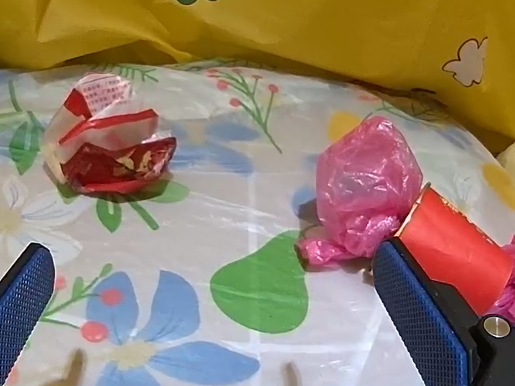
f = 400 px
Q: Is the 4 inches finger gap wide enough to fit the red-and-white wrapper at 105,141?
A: Yep
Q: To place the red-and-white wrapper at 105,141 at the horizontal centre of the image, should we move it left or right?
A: Right
